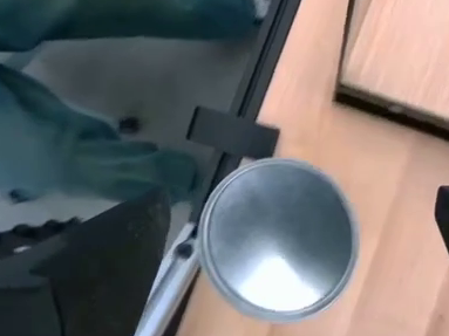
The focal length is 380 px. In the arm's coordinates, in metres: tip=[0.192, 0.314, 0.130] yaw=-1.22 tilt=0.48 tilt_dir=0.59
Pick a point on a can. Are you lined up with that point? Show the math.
Can: at (278, 238)
Spot straight below the gripper: (313, 192)
Gap right in the image ≈ -0.016 m
Gap up in the image ≈ -0.020 m
Image right, in the arm's axes = (cos(yaw), sin(yaw)) = (cos(-1.22), sin(-1.22)) = (0.344, -0.939)
Image up, in the arm's axes = (-sin(yaw), cos(yaw)) = (0.939, 0.344)
Move = gap right × image right + gap up × image up = -0.016 × (0.344, -0.939) + (-0.020) × (0.939, 0.344) = (-0.024, 0.008) m
Target = tip + move = (0.192, 0.314) + (-0.024, 0.008) = (0.168, 0.322) m
Length of the move = √((-0.024)² + 0.008²) = 0.025 m
Lined up (within 0.02 m)? 0.025 ≥ 0.02, so no
